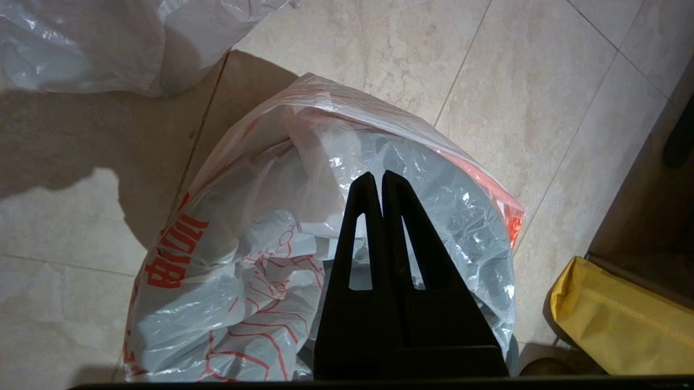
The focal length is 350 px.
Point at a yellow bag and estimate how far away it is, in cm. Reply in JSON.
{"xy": [618, 319], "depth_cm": 66.0}
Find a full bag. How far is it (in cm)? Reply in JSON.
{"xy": [82, 43], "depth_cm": 30.1}
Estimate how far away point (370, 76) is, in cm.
47.4
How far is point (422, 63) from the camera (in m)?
0.497
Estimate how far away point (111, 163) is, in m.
0.397
